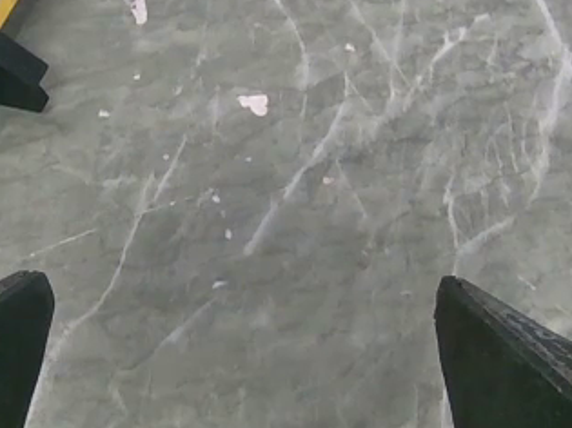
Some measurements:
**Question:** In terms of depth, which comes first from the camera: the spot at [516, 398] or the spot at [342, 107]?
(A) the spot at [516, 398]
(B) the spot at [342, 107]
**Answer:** A

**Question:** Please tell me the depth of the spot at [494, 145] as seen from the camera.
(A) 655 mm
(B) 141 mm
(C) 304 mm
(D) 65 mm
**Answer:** C

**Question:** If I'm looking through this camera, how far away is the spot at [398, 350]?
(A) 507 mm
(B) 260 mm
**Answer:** B

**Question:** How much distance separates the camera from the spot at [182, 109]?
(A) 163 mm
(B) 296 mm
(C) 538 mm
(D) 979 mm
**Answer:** B

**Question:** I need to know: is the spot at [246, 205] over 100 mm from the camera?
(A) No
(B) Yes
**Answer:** B

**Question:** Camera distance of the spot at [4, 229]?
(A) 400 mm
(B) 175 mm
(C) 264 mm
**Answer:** C

